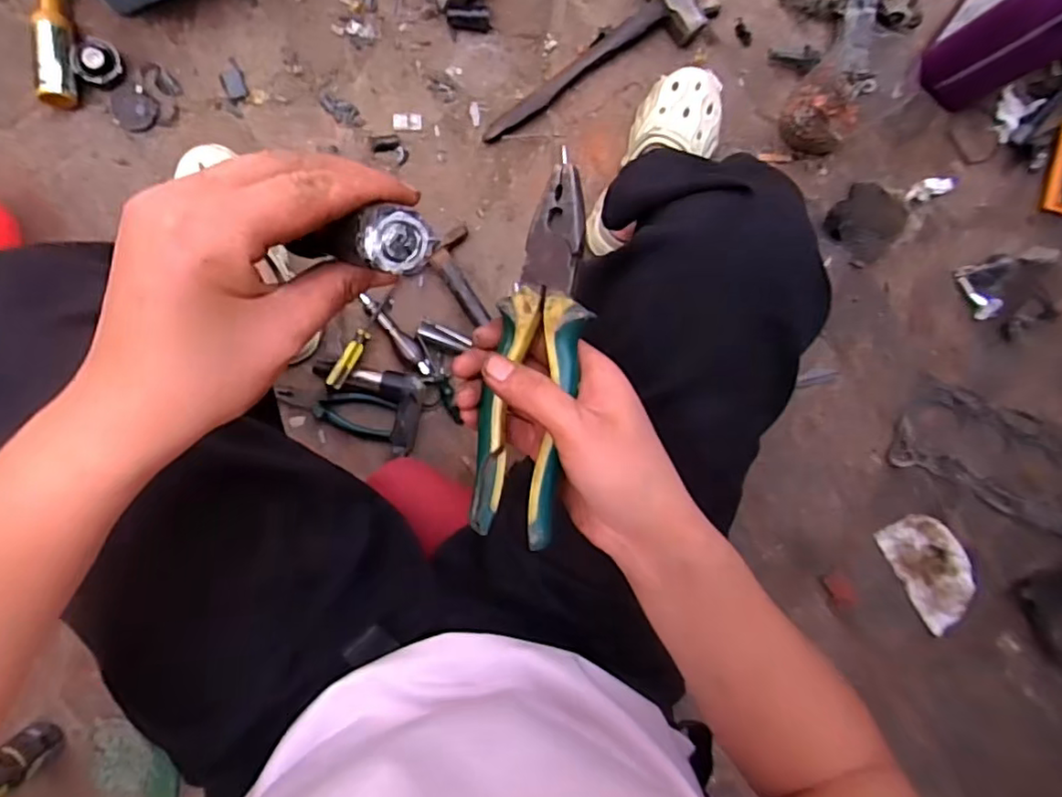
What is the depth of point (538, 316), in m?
0.314
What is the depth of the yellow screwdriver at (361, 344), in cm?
77.1
